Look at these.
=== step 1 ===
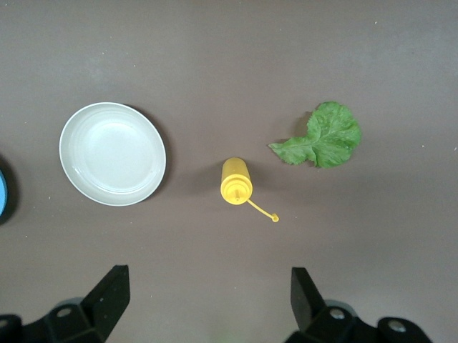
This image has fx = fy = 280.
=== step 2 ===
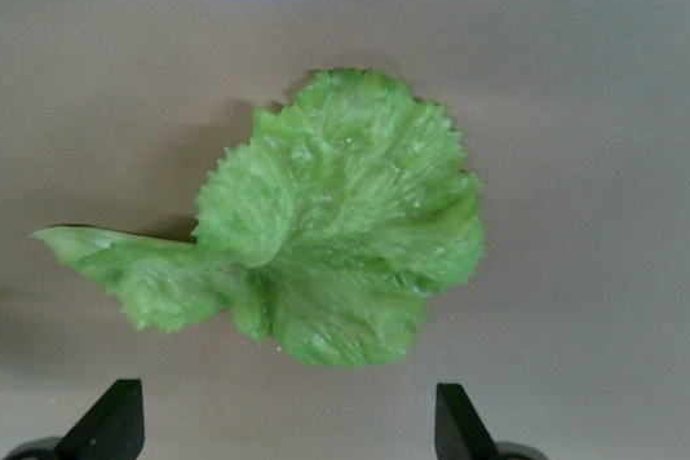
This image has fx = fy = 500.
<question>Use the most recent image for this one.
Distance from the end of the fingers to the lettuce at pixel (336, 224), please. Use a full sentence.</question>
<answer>The lettuce at pixel (336, 224) lies roughly 2.5 inches from the fingertips.</answer>
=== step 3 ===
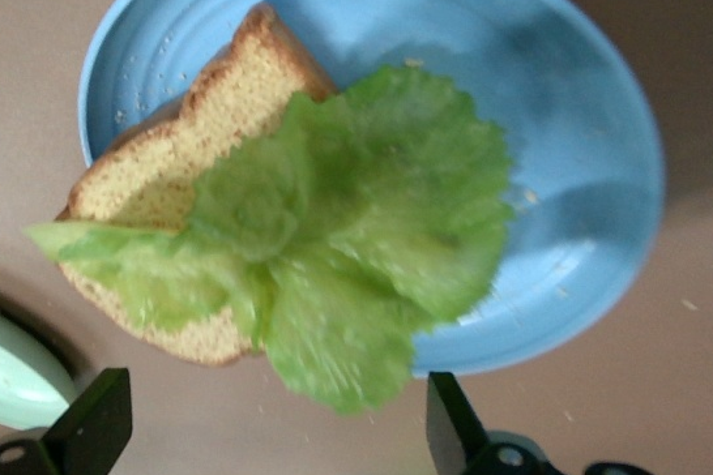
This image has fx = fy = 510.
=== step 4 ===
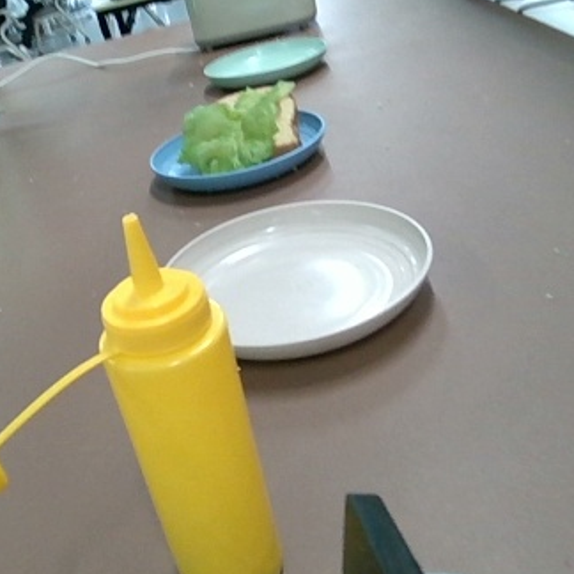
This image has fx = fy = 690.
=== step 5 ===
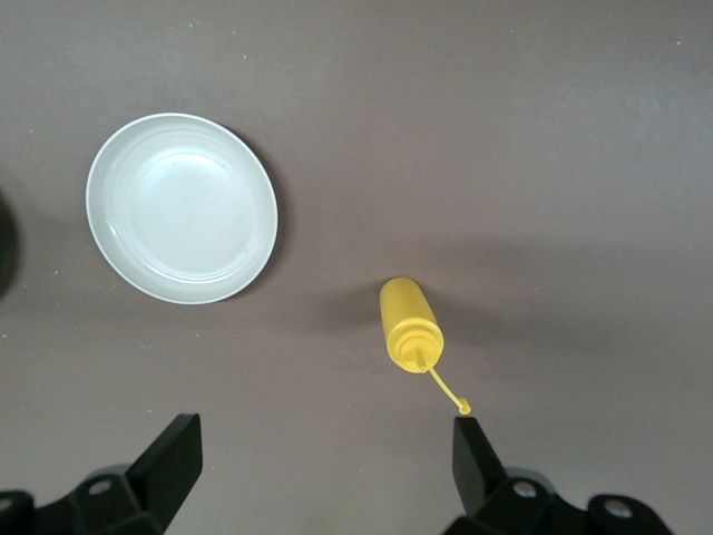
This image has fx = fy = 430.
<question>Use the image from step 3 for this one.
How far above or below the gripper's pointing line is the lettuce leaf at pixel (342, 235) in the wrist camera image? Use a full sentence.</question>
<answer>In the end effector's frame, the lettuce leaf at pixel (342, 235)'s up/down displacement from the approach line is 1.9 inches up.</answer>
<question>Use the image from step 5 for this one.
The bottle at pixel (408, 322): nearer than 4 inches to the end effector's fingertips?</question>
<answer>No</answer>
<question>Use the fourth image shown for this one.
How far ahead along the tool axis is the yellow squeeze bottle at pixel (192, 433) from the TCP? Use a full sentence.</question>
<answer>The forward distance from the fingertips along the gripper's axis to the yellow squeeze bottle at pixel (192, 433) is 3.1 inches.</answer>
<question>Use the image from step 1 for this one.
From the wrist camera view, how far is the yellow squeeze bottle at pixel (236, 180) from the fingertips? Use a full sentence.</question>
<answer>Measured at the fingertips, my distance to the yellow squeeze bottle at pixel (236, 180) is 9.7 inches.</answer>
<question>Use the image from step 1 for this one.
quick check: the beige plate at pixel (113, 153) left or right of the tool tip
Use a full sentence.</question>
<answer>For alignment with the beige plate at pixel (113, 153), the direction of travel is left.</answer>
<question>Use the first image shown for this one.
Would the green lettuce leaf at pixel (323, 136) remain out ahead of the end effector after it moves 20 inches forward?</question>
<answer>No</answer>
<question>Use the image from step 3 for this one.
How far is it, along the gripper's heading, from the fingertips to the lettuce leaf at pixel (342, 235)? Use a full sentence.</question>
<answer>Along the gripper's pointing direction, the lettuce leaf at pixel (342, 235) lies ahead of the fingertips by 0.3 inches.</answer>
